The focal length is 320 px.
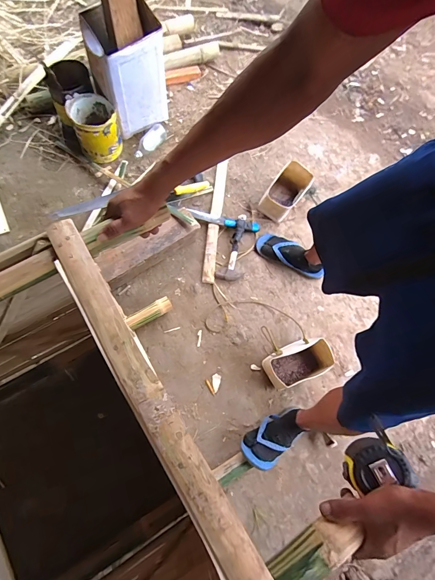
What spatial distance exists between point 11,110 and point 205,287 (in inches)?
43.86

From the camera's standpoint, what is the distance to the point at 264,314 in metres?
1.152

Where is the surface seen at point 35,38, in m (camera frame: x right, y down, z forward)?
(-0.841, -1.144, 1.393)

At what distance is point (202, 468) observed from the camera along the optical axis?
0.396 meters

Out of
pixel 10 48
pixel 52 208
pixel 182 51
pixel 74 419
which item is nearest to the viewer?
pixel 74 419

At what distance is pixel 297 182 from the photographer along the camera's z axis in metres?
1.304

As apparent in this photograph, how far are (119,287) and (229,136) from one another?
791 millimetres

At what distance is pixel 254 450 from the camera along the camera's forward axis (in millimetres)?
937

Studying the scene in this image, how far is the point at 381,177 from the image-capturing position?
66.4cm

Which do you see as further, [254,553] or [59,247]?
[59,247]

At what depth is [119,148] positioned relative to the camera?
1.275 meters

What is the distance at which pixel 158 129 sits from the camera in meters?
1.314

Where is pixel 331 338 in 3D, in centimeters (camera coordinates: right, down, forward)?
(39.8, 17.6, 118.6)

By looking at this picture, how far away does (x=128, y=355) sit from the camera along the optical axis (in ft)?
1.386

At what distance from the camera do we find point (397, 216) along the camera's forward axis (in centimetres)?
57.1

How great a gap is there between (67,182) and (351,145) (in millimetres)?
1280

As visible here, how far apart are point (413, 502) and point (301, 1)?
2528 mm

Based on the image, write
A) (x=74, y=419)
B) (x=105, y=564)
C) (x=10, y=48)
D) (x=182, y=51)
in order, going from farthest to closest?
(x=182, y=51)
(x=10, y=48)
(x=74, y=419)
(x=105, y=564)

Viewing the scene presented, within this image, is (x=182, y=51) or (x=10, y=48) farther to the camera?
(x=182, y=51)

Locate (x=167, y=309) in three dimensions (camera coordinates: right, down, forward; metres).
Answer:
(-0.175, 0.066, 1.046)

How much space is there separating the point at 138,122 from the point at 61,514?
1431mm

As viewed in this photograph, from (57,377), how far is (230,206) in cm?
87.8

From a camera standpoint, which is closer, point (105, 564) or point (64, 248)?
point (64, 248)
